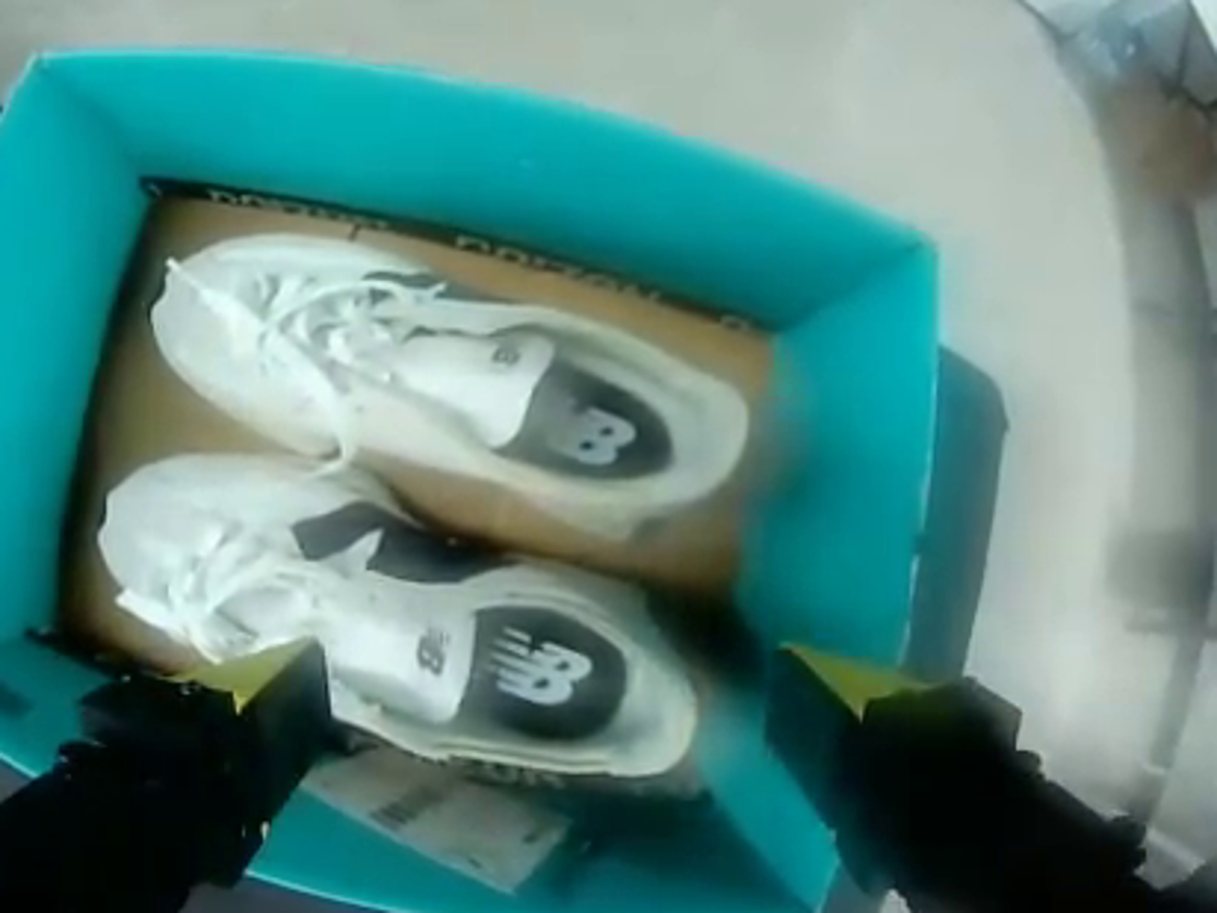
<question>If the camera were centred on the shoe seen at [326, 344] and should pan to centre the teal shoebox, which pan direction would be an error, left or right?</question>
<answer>left</answer>
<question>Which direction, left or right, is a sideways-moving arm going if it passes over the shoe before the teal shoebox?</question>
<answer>right</answer>
